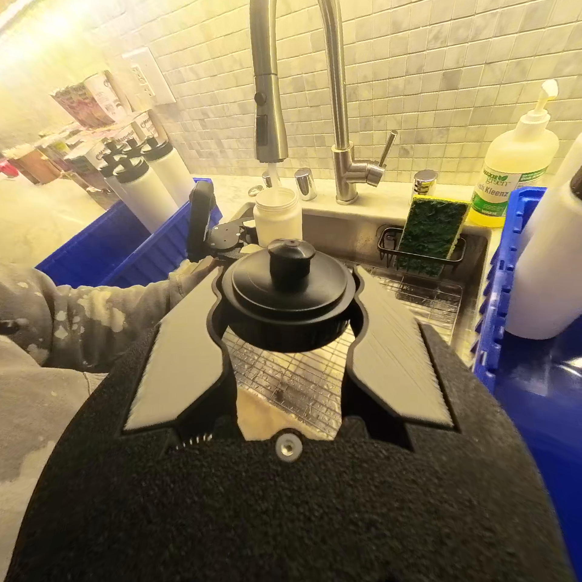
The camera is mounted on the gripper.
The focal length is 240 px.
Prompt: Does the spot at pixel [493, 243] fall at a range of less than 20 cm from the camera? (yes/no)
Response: No

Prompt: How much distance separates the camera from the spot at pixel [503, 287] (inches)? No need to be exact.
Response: 10 in

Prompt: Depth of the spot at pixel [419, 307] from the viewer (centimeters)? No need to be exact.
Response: 55 cm

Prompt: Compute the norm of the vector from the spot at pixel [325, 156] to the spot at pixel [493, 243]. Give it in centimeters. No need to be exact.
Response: 41 cm

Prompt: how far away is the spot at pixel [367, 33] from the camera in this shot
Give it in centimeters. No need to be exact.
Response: 40 cm

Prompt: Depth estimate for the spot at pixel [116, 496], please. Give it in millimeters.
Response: 45 mm

